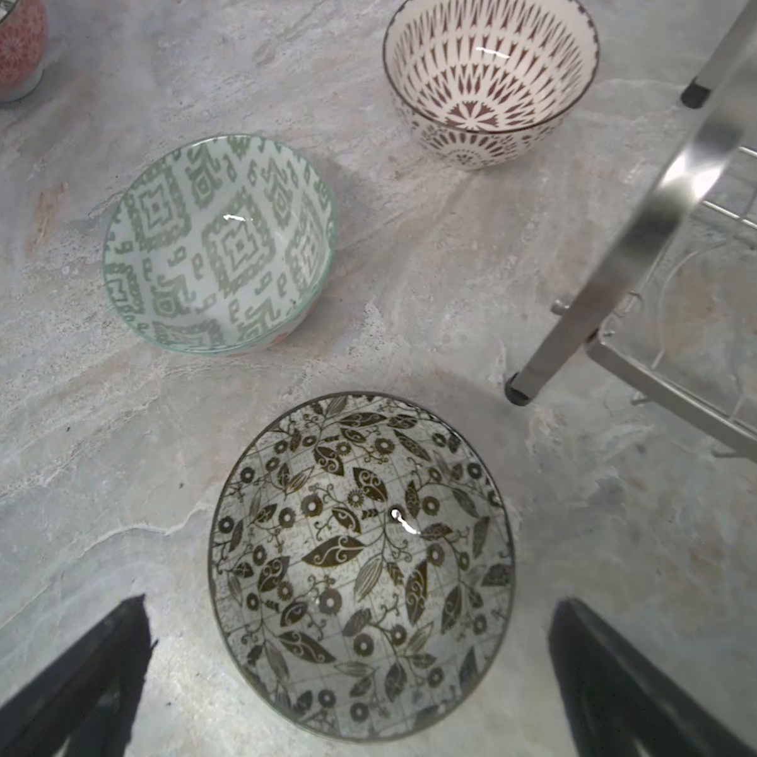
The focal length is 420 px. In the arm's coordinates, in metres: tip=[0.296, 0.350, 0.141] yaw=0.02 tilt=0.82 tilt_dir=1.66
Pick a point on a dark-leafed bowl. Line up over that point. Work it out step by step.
Dark-leafed bowl: at (361, 524)
Going straight down, the gripper lands at: (366, 577)
Gap right in the image ≈ -0.002 m
Gap up in the image ≈ 0.023 m
Image right, in the arm's axes = (cos(yaw), sin(yaw)) = (cos(0.02), sin(0.02)) = (1.000, 0.020)
Image up, in the arm's axes = (-sin(yaw), cos(yaw)) = (-0.020, 1.000)
Move = gap right × image right + gap up × image up = -0.002 × (1.000, 0.020) + 0.023 × (-0.020, 1.000) = (-0.002, 0.023) m
Goal = tip + move = (0.296, 0.350) + (-0.002, 0.023) = (0.294, 0.373) m
Distance to move = √((-0.002)² + 0.023²) = 0.023 m
Lined up already (within 0.02 m)? 0.023 ≥ 0.02, so no
